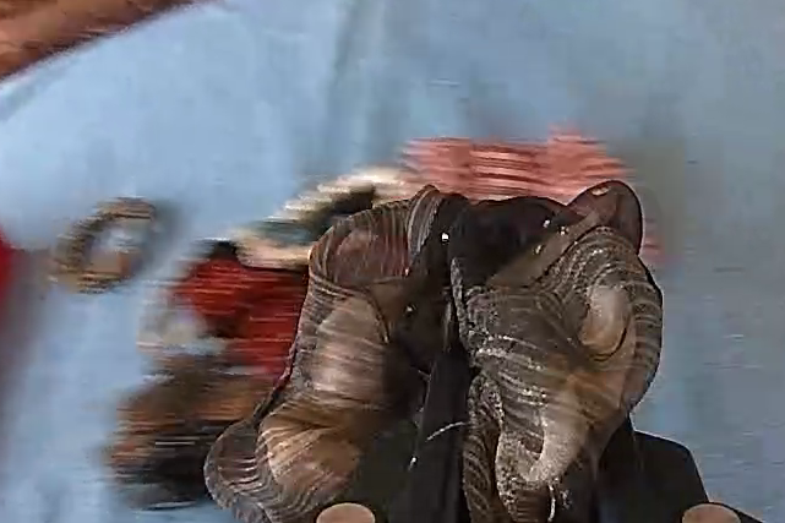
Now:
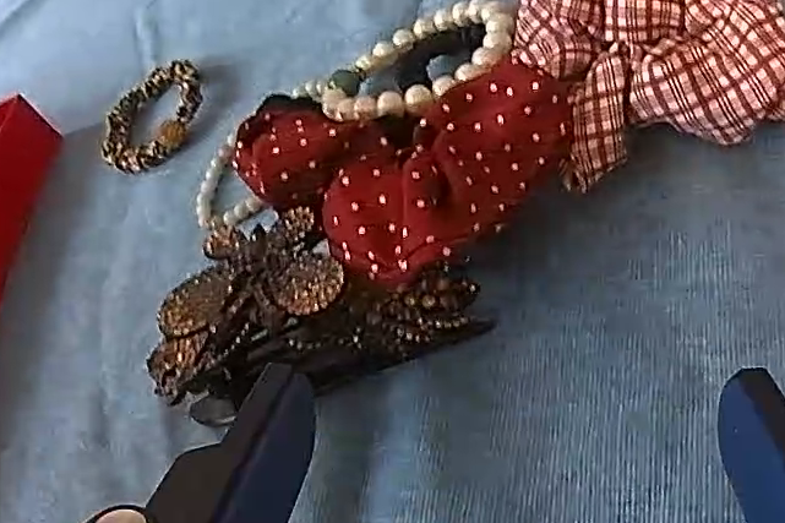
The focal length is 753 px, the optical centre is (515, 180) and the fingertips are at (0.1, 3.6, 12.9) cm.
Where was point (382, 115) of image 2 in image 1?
[293, 266]
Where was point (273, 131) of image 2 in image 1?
[206, 271]
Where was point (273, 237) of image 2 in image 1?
[206, 360]
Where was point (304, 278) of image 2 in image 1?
[230, 395]
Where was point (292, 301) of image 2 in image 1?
[219, 413]
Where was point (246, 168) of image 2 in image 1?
[182, 300]
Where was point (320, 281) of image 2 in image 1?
[246, 397]
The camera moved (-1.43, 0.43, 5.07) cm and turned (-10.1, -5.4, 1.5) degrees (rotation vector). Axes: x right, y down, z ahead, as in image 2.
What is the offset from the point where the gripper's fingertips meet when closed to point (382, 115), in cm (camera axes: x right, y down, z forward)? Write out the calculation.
Same point in image 1: (293, 266)
Lens distortion: too large to triangulate
Depth ≈ 20.9 cm
Right of the camera = (x − centre x) × depth / focal length = (382 − 515) × 20.9 / 753 = -3.7 cm
Down from the camera = (y − centre y) × depth / focal length = (115 − 180) × 20.9 / 753 = -1.8 cm
Offset = (right, down, depth) − fingertips = (-3.7, -1.8, 20.9) − (0.1, 3.6, 12.9) = (-3.8, -5.4, 8.0) cm
Between the fingers? no
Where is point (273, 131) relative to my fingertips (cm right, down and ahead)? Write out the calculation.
Same point in image 1: (206, 271)
Lens distortion: too large to triangulate
Depth ≈ 20.0 cm
Right of the camera ≈ -6.7 cm
Down from the camera ≈ -1.4 cm
Offset = (right, down, depth) − fingertips = (-6.7, -1.4, 20.0) − (0.1, 3.6, 12.9) = (-6.8, -5.0, 7.1) cm
Between the fingers? no
